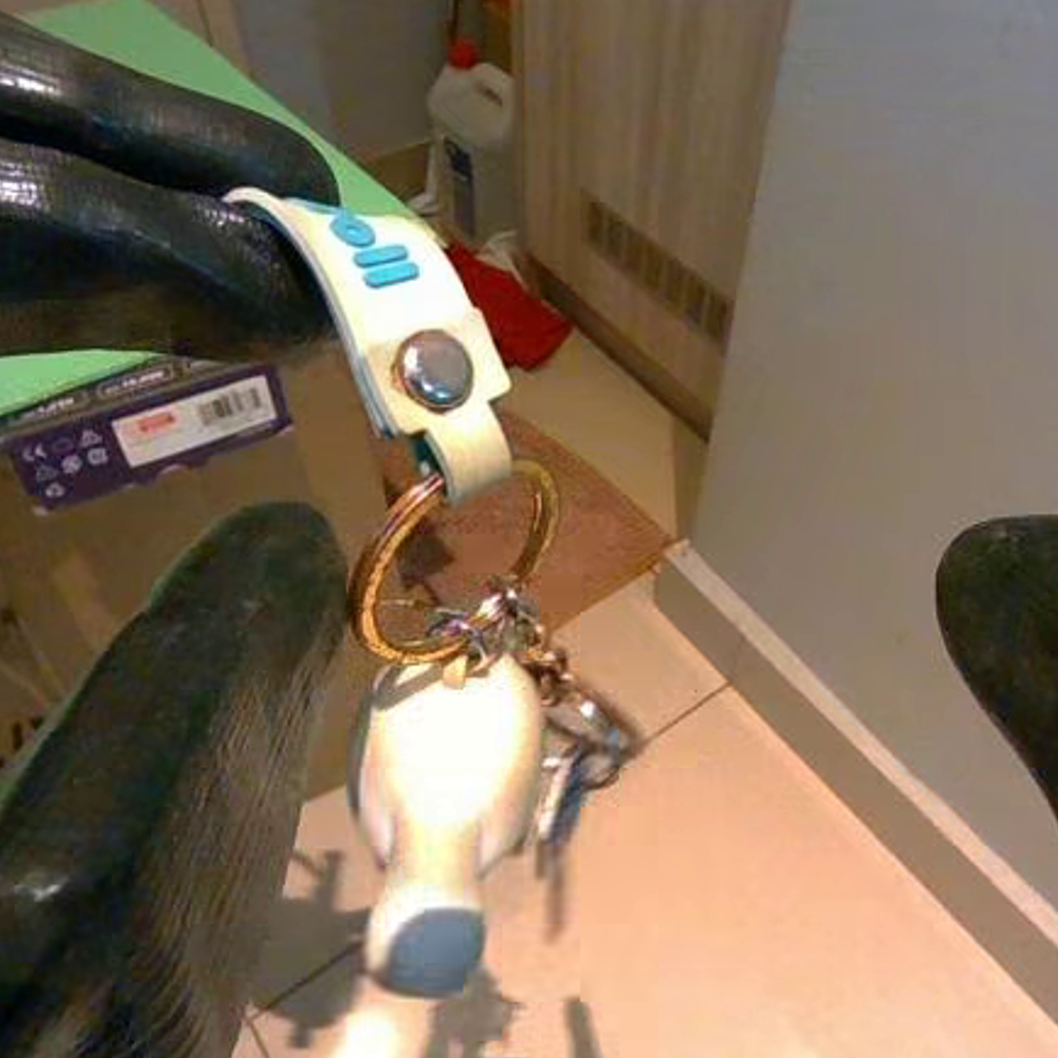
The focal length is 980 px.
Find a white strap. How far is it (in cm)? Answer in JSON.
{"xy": [388, 281], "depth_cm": 9.9}
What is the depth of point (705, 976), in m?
0.782
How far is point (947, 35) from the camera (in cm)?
50.1
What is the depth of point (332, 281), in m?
0.096
